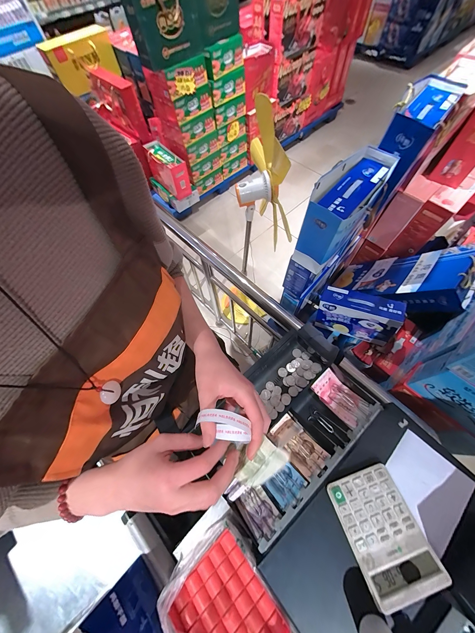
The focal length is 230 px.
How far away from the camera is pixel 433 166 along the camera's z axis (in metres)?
1.104

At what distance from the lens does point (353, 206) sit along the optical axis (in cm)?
71.2

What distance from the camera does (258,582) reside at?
405 mm

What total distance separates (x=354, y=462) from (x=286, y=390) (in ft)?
0.643

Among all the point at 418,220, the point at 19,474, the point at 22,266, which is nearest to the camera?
the point at 22,266

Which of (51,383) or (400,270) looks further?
(400,270)

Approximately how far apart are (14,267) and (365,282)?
146.3 cm

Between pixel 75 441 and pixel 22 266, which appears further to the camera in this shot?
pixel 75 441

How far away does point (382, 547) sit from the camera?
375 mm

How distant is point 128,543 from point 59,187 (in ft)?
2.529

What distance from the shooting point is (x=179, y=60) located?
1.327m

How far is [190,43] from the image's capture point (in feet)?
4.293

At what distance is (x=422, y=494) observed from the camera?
421 millimetres

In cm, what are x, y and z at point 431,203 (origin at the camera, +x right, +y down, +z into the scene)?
(89.4, -52.0, 104.6)

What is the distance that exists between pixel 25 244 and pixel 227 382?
0.236 m

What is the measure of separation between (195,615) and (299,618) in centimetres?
18.3

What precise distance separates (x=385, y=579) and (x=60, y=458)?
50.8 cm

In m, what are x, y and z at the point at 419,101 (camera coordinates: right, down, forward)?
(0.611, -0.720, 0.762)

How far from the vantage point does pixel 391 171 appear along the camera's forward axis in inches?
30.70

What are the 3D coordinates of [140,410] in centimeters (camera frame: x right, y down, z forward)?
(-12.2, 11.7, 28.4)

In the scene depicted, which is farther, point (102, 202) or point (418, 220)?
point (418, 220)

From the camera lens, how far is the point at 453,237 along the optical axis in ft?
4.735

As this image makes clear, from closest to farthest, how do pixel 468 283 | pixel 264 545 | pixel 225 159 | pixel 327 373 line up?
pixel 264 545 < pixel 327 373 < pixel 468 283 < pixel 225 159
